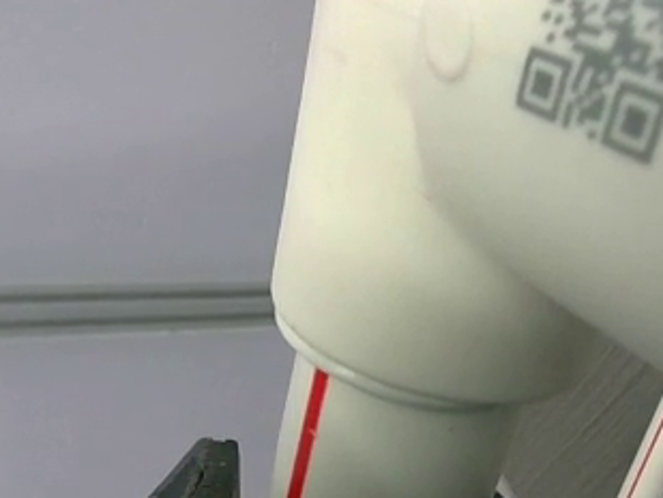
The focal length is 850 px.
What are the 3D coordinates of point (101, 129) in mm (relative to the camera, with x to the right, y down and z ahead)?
(-159, -81, 604)

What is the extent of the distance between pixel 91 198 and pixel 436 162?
0.600 meters

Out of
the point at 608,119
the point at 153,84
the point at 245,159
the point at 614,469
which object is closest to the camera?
the point at 608,119

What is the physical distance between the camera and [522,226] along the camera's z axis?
0.065m

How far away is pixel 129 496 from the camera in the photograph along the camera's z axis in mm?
595

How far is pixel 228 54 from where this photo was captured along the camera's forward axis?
1.961ft

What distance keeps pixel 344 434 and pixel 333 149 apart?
0.029 metres

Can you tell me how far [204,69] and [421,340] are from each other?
0.548 meters

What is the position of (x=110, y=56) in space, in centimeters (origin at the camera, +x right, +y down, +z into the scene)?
(-14.3, -12.3, 56.8)

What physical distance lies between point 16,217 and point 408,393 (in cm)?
59.7

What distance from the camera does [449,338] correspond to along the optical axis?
7.7 centimetres

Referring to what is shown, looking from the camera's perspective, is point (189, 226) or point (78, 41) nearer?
point (78, 41)

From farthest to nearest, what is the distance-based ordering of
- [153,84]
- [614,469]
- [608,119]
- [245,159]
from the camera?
[245,159] → [153,84] → [614,469] → [608,119]

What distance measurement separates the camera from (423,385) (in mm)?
80

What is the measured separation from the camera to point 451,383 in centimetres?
7.9

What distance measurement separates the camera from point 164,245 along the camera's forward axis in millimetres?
700

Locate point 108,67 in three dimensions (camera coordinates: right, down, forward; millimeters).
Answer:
(-145, -117, 572)

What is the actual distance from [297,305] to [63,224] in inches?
23.47

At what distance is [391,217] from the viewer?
75 millimetres

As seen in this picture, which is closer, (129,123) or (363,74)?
(363,74)

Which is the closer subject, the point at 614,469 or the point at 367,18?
the point at 367,18

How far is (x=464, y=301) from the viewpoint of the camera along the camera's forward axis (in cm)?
7.5
